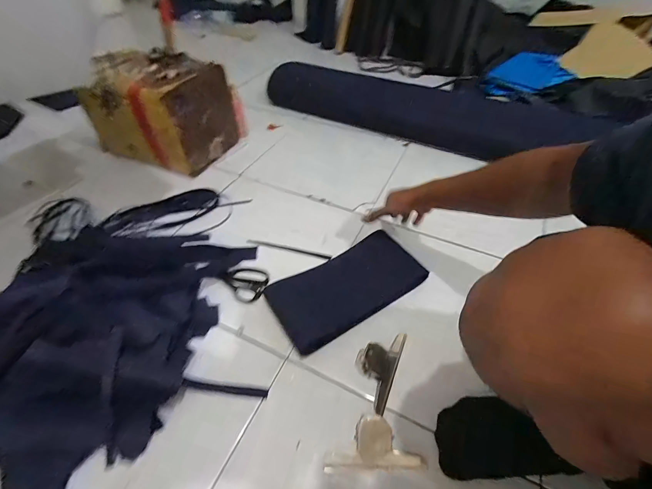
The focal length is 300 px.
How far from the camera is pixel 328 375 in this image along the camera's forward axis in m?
0.510

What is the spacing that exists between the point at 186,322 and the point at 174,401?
0.129 meters

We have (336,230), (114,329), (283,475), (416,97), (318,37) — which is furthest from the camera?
(318,37)

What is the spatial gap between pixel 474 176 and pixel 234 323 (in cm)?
48.2

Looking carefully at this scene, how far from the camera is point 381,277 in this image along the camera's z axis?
61.1cm

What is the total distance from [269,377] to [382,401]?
0.610 feet

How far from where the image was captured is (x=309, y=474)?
421 millimetres

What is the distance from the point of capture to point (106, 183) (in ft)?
3.290

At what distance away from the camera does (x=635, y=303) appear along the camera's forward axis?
151 mm

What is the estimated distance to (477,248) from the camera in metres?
0.690

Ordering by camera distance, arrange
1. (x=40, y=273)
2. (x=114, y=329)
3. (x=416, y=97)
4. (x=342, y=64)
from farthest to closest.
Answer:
(x=342, y=64) > (x=416, y=97) > (x=40, y=273) > (x=114, y=329)

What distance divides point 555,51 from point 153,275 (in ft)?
6.301

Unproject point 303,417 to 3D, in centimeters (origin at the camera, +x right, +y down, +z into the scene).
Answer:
(-3.4, 26.5, 46.5)

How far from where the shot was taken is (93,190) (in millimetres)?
975

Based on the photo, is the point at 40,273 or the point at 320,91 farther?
the point at 320,91

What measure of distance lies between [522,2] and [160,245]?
244.3 cm

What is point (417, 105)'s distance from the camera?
4.027ft

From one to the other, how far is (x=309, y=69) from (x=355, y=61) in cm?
52.6

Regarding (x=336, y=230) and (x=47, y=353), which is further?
(x=336, y=230)

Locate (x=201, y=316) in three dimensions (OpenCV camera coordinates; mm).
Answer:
(-232, 134, 566)

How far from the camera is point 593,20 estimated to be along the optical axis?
1.347 metres

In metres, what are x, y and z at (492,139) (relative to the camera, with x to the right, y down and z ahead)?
(0.713, -0.452, 1.306)

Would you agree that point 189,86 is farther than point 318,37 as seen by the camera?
No
